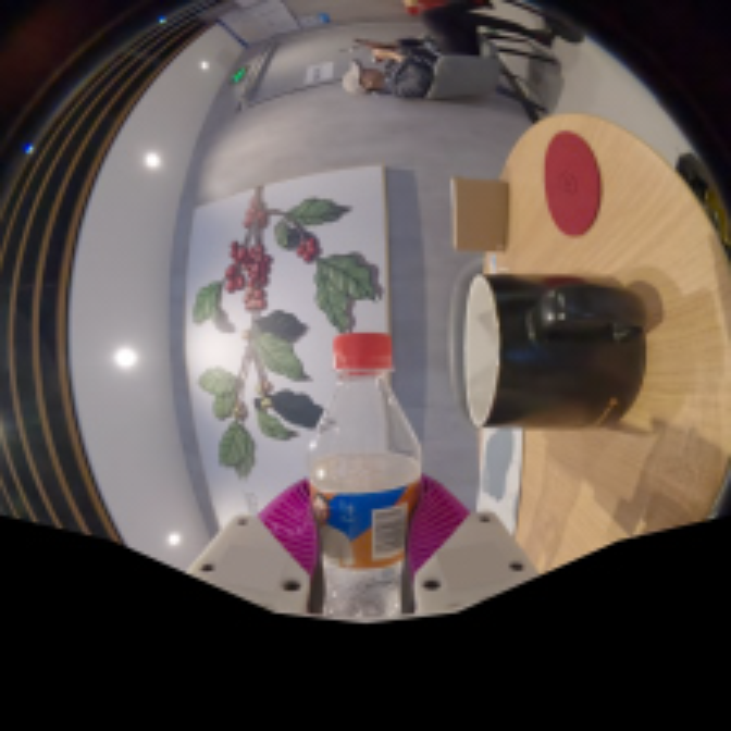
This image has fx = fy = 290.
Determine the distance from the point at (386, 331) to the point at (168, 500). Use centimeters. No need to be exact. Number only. 184
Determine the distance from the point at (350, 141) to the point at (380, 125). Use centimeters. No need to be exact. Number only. 21
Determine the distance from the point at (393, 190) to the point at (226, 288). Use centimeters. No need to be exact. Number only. 102
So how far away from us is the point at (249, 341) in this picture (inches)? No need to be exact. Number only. 55
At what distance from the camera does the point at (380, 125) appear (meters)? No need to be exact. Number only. 1.18
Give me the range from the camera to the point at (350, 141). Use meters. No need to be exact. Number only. 1.23
